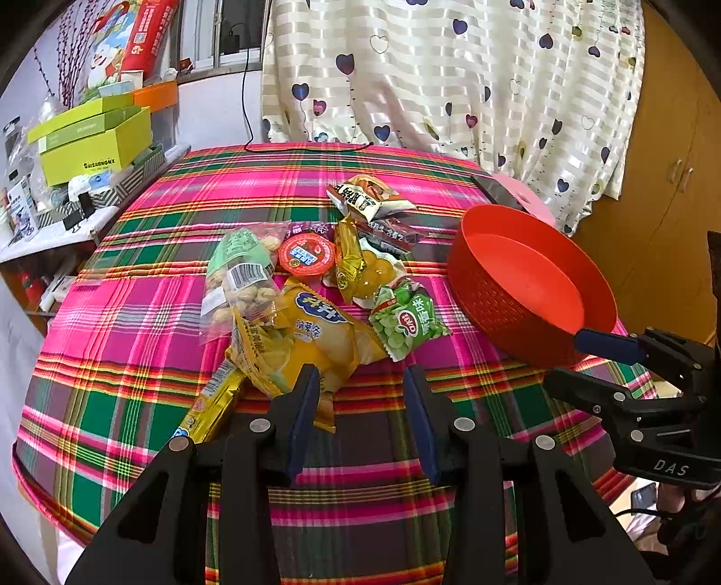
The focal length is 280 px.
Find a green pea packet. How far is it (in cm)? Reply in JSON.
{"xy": [408, 320], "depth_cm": 19.4}
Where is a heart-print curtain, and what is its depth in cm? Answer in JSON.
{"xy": [451, 77], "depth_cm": 53.4}
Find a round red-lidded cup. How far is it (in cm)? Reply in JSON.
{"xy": [307, 255], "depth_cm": 22.1}
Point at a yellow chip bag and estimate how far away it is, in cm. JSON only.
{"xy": [320, 340], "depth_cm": 15.4}
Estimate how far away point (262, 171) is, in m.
0.44
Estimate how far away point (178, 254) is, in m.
0.26
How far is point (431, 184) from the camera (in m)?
0.47
